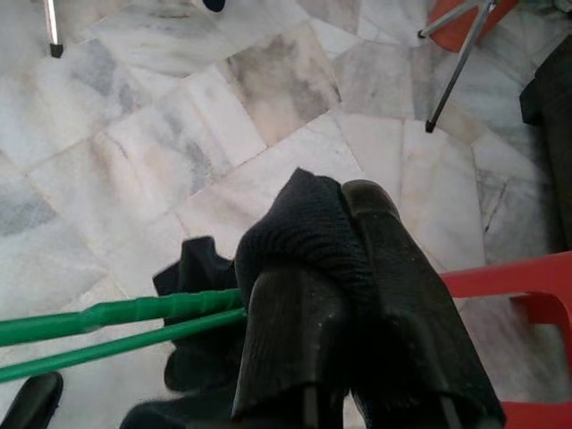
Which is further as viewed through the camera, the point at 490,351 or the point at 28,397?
the point at 490,351

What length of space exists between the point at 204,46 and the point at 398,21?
698mm

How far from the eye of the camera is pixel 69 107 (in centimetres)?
90.2

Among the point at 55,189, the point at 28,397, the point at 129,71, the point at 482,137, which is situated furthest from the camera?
the point at 482,137

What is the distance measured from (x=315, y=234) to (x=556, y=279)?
654 mm

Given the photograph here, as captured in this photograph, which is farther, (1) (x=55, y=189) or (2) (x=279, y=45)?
(2) (x=279, y=45)

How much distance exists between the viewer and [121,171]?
868 mm

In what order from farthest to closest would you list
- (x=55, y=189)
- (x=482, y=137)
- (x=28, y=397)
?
(x=482, y=137) > (x=55, y=189) > (x=28, y=397)

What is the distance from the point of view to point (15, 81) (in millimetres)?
899

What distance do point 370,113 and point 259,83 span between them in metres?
0.34

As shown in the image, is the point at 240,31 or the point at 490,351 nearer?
the point at 490,351

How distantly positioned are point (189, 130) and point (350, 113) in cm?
46.8

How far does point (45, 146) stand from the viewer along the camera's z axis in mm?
853

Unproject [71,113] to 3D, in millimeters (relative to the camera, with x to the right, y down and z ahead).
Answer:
(-537, -242, 897)

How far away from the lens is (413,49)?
4.066ft

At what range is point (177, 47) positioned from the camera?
103.6cm

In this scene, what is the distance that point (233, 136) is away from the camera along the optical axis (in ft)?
3.16

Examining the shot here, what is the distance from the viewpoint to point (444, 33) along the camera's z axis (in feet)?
4.04

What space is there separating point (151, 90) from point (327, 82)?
507 millimetres

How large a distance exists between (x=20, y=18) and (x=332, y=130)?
88.9cm

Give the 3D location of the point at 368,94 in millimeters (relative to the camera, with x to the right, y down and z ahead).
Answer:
(250, -361, 1118)

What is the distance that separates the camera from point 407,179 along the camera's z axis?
3.372 ft

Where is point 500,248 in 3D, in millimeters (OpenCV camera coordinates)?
(593, 104, 1009)
